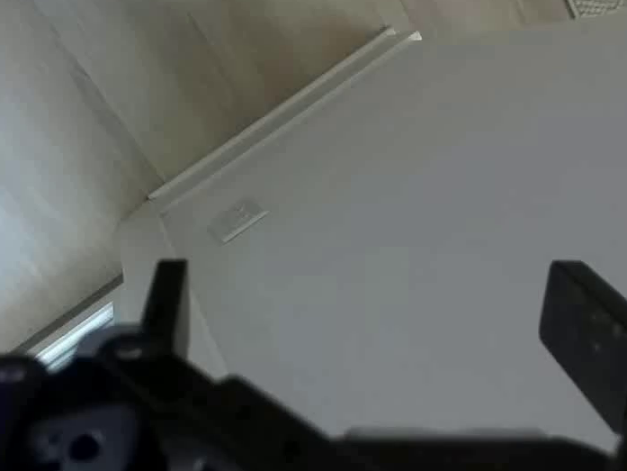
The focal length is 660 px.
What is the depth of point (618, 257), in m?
0.421
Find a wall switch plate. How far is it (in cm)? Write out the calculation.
Location: (246, 213)
Opposite edges: (213, 236), (258, 204)
Apparent span = sqrt((258 - 213)**2 + (236 - 204)**2) = 55 px
Actual span ~ 8.0 cm
Distance from the camera = focal length * actual span / apparent span = 660 * 8.0 / 55 = 96.0 cm
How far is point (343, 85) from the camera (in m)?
1.356
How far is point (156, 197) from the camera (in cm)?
135.4
